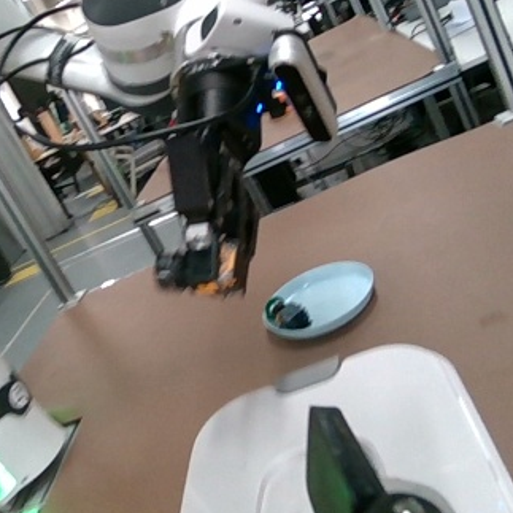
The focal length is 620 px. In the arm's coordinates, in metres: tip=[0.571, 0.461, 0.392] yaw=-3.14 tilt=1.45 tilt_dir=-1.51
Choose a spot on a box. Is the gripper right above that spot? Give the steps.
Box: pixel (424, 424)
Where the gripper would land: below the image
Offset right in the image ≈ 0.090 m
Offset up in the image ≈ 0.244 m
Image right, in the arm's axes = (cos(yaw), sin(yaw)) = (cos(-3.14), sin(-3.14)) = (-1.000, -0.002)
Image up, in the arm's axes = (-sin(yaw), cos(yaw)) = (0.002, -1.000)
Move = offset right × image right + offset up × image up = 0.090 × (-1.000, -0.002) + 0.244 × (0.002, -1.000) = (-0.090, -0.244) m
Goal = tip + move = (0.571, 0.461) + (-0.090, -0.244) = (0.481, 0.217) m
Distance to move = √((-0.090)² + (-0.244)²) = 0.260 m
Lined up (within 0.02 m)? 0.260 ≥ 0.02, so no
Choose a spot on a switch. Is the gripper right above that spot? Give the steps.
Switch: pixel (210, 270)
Where the gripper would land: below the image
Offset right in the image ≈ -0.003 m
Offset up in the image ≈ 0.337 m
Image right, in the arm's axes = (cos(yaw), sin(yaw)) = (cos(-3.14), sin(-3.14)) = (-1.000, -0.002)
Image up, in the arm's axes = (-sin(yaw), cos(yaw)) = (0.002, -1.000)
Move = offset right × image right + offset up × image up = -0.003 × (-1.000, -0.002) + 0.337 × (0.002, -1.000) = (0.004, -0.337) m
Goal = tip + move = (0.571, 0.461) + (0.004, -0.337) = (0.575, 0.124) m
Distance to move = √(0.004² + (-0.337)²) = 0.337 m
Lined up (within 0.02 m)? 0.337 ≥ 0.02, so no
